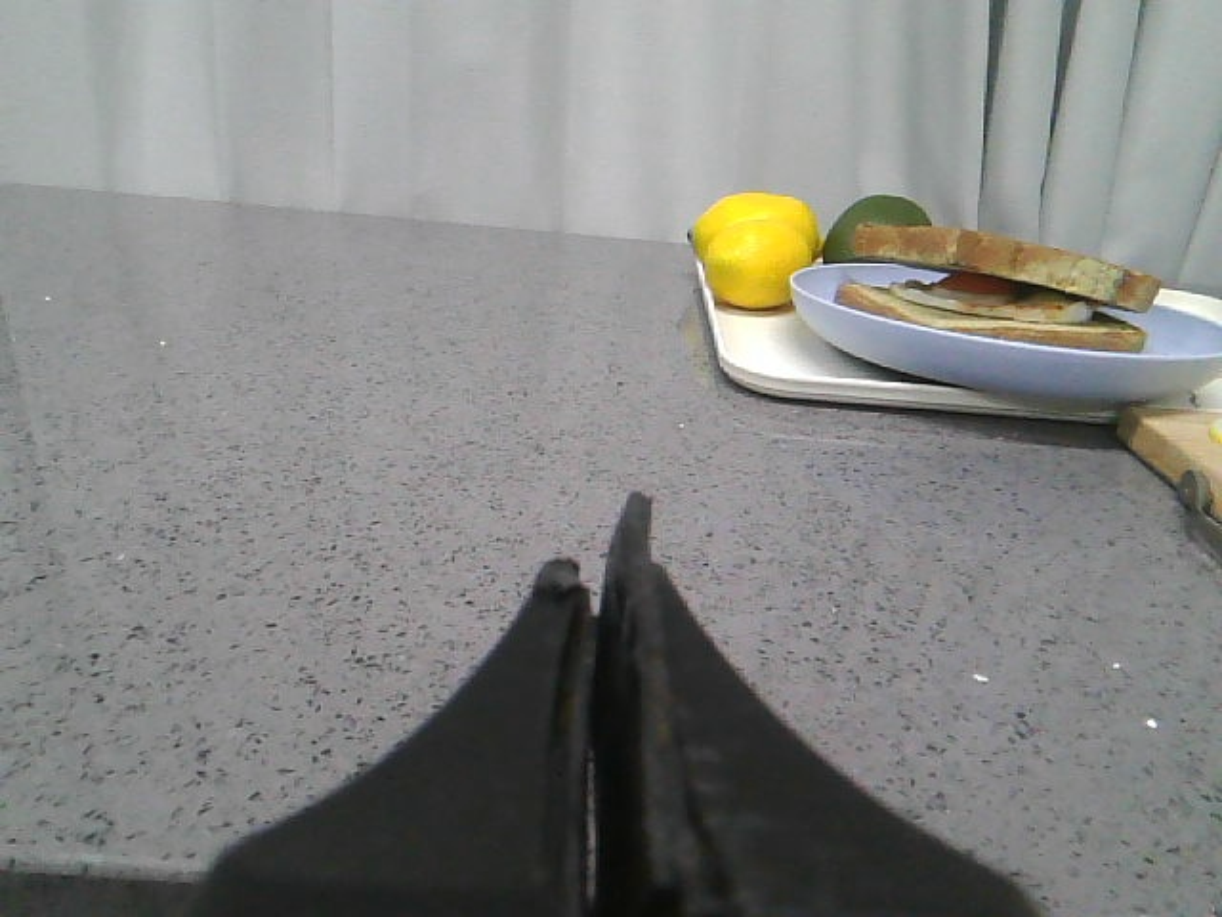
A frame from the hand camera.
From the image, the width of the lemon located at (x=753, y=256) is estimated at 0.065m.
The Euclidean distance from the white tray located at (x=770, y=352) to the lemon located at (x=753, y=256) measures 0.076m.
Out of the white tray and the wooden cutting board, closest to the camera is the wooden cutting board.
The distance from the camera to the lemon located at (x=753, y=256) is 0.567m.
